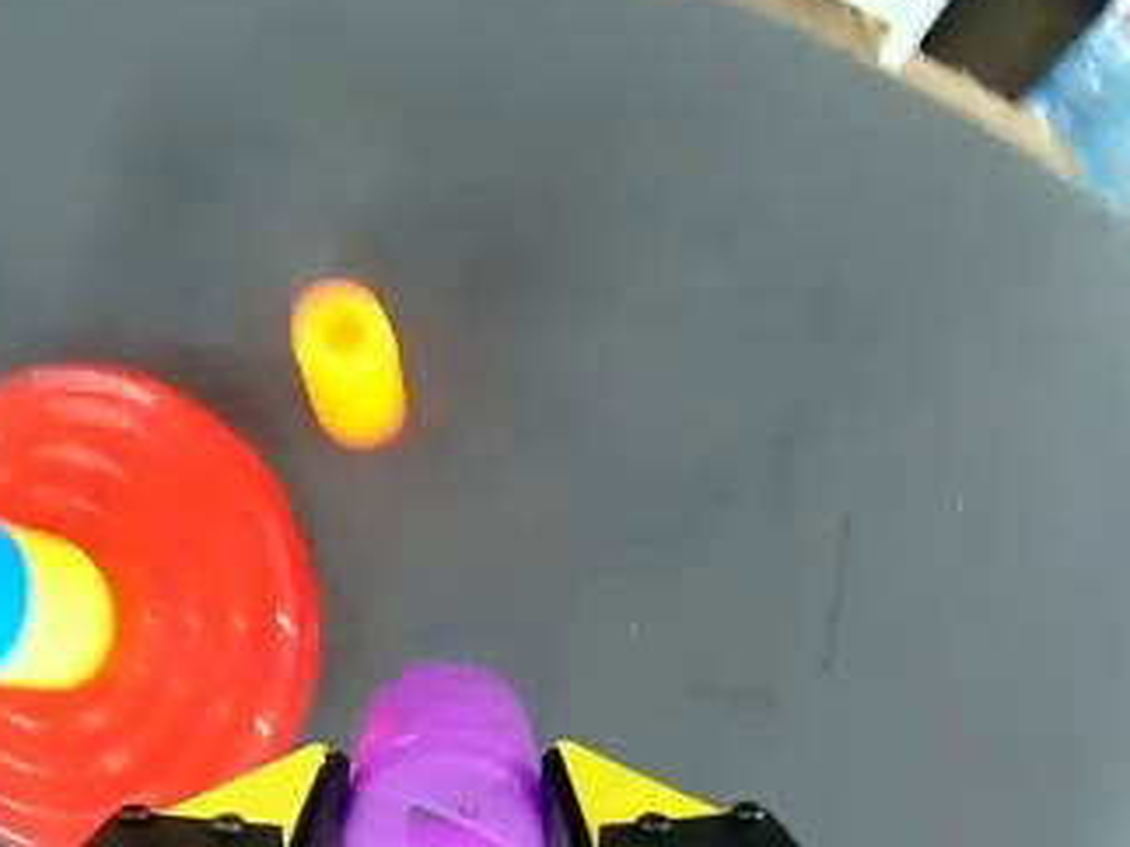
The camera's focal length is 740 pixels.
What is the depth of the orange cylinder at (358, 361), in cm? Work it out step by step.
Physical span ≈ 2.9 cm
Edge pixels: (300, 376), (395, 352)
Span in the image = sqrt((395 - 300)^2 + (376 - 352)^2) = 98 px
Depth = focal length * physical span / span in the image = 740 * 2.9 / 98 = 21.9 cm
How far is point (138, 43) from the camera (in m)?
0.28
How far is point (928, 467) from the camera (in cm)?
26.0
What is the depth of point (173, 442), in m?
0.23
